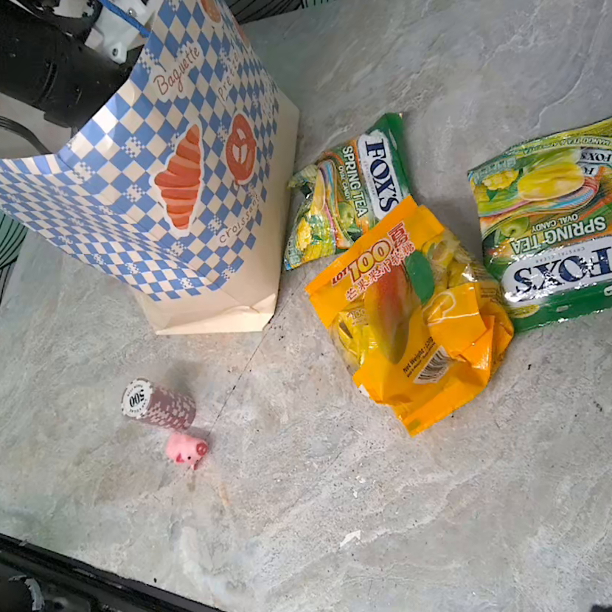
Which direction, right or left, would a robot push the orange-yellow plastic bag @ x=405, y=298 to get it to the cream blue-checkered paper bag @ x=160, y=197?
Left.
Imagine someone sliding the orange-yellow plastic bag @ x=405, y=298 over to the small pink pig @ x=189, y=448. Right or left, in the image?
Left.
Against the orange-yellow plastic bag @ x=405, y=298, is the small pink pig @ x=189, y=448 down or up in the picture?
Down.
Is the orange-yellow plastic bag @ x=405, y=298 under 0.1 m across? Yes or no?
No.
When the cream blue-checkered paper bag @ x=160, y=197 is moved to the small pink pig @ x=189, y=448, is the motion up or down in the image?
Down.
